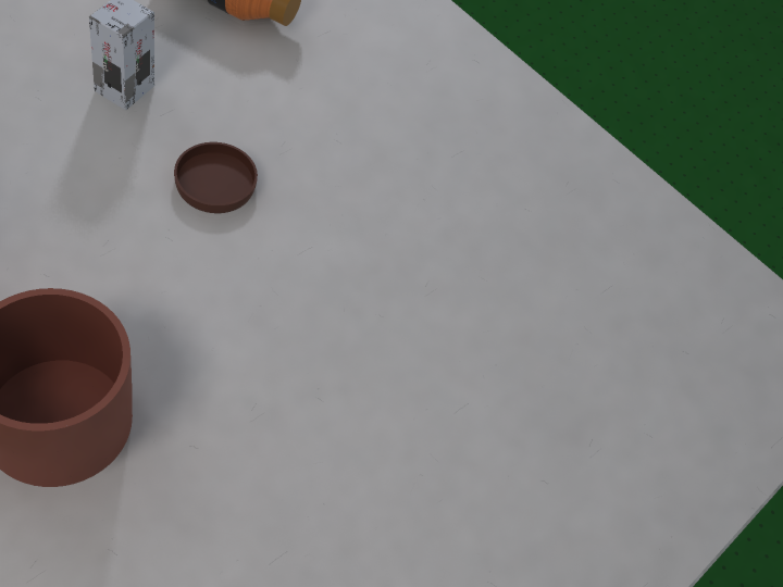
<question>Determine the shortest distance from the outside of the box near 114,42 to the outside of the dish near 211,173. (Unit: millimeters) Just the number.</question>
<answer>64</answer>
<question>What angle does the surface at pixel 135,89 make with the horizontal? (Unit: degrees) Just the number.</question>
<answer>90</answer>
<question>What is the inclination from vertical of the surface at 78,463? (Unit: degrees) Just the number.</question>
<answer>1</answer>
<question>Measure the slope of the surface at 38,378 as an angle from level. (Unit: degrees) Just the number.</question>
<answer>0</answer>
